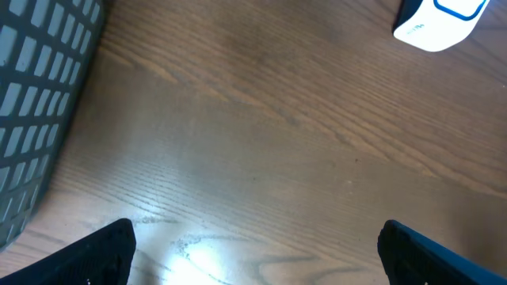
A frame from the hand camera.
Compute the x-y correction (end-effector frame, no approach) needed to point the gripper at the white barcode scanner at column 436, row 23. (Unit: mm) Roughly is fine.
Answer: 251 right / 66 up
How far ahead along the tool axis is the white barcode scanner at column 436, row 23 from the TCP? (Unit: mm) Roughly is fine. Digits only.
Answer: 320
